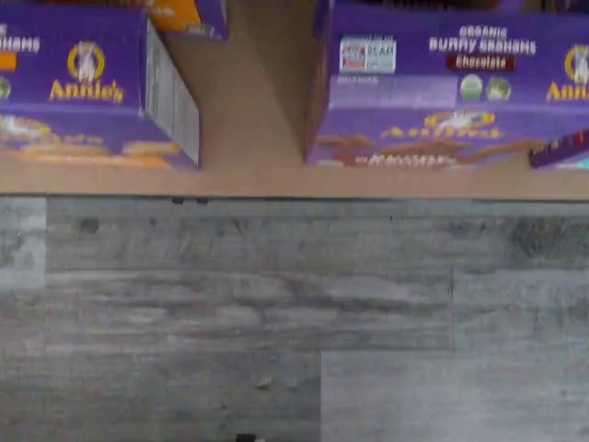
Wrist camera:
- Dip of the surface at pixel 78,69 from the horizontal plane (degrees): 1 deg
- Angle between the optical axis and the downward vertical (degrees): 3 deg
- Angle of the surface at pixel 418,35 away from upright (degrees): 84 deg
